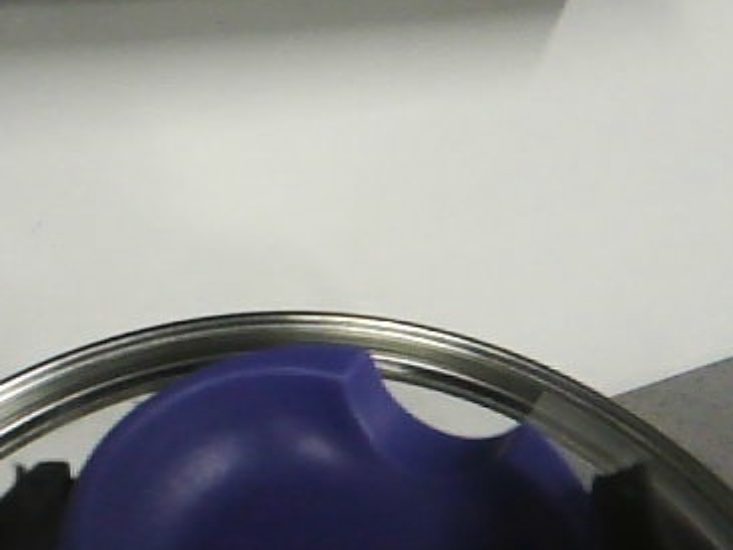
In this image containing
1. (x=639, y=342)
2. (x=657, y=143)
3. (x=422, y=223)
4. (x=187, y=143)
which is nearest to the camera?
(x=187, y=143)

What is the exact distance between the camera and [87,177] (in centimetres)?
38.4

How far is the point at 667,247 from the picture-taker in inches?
23.47

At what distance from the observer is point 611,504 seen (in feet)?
0.38

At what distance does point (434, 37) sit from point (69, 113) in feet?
0.56

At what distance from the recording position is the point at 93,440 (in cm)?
24.4

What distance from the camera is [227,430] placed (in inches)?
4.95

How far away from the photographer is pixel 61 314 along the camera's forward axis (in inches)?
15.89

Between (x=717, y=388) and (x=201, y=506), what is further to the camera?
(x=717, y=388)

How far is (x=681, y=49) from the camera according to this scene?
0.53 metres

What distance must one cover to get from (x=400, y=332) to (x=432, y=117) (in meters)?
0.27

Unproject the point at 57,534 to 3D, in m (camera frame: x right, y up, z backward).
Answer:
(-0.035, -0.029, -0.111)

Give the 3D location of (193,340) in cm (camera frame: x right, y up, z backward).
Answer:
(-3.6, -1.4, -20.4)

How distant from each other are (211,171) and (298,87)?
0.05 meters

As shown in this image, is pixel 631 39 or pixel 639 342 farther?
pixel 639 342

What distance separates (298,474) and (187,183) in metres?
0.30

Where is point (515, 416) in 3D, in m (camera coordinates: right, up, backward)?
(0.030, -0.028, -0.199)

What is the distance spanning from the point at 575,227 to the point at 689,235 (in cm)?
9.7

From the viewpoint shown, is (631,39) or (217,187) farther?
(631,39)

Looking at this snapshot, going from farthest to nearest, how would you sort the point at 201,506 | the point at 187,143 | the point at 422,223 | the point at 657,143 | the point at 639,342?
the point at 639,342 → the point at 657,143 → the point at 422,223 → the point at 187,143 → the point at 201,506

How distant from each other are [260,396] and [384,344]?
0.259 feet

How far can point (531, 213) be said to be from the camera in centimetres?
52.3

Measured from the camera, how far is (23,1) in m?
0.34
